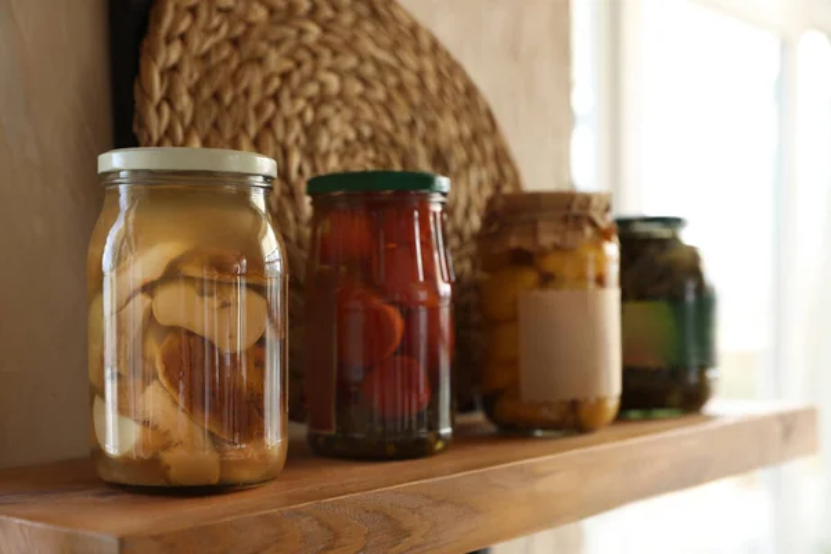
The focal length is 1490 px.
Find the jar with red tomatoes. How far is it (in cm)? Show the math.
Position in the image: (380, 316)
Endpoints: (380, 172), (380, 457)
Size in the image = 457 - 172 = 285 px
Real size: about 16.0 cm
Depth = focal length * real size / size in the image = 1490 * 16.0 / 285 = 83.6 cm
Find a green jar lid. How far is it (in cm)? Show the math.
Position in the image: (378, 182)
Endpoints: (306, 184), (449, 182)
Size in the image = sqrt((449 - 306)^2 + (184 - 182)^2) = 143 px
Real size: about 8.0 cm
Depth = focal length * real size / size in the image = 1490 * 8.0 / 143 = 83.4 cm
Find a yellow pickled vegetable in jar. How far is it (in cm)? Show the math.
Position in the image: (551, 313)
Endpoints: (549, 194), (551, 430)
Size in the image = sqrt((551 - 549)^2 + (430 - 194)^2) = 236 px
Real size: about 14.7 cm
Depth = focal length * real size / size in the image = 1490 * 14.7 / 236 = 92.8 cm
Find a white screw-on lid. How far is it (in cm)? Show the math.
Position in the image: (186, 161)
Endpoints: (99, 158), (276, 164)
Size in the image = sqrt((276 - 99)^2 + (164 - 158)^2) = 177 px
Real size: about 8.8 cm
Depth = focal length * real size / size in the image = 1490 * 8.8 / 177 = 74.1 cm
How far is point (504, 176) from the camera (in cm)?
109.1
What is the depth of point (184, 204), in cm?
74.2
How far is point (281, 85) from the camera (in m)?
0.922
